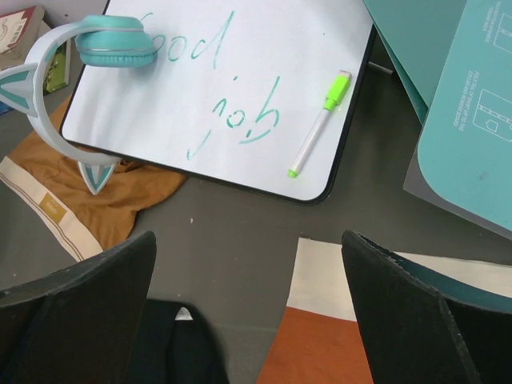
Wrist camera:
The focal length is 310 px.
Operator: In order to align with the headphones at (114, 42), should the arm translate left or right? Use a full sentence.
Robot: With respect to the fingers, the headphones at (114, 42) is located on the left.
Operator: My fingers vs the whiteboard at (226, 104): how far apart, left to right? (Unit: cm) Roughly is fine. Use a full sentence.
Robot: Laterally, the whiteboard at (226, 104) lies away from the gripper tips by 3 centimeters to the left.
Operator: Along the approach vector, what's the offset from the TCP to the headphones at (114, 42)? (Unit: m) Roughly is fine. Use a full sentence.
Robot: Along the gripper's pointing direction, the headphones at (114, 42) lies ahead of the fingertips by 0.28 meters.
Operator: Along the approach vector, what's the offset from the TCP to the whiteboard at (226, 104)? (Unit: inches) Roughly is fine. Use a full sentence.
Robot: The forward offset of the whiteboard at (226, 104) from the gripper's fingertips along the tool axis is 9 inches.
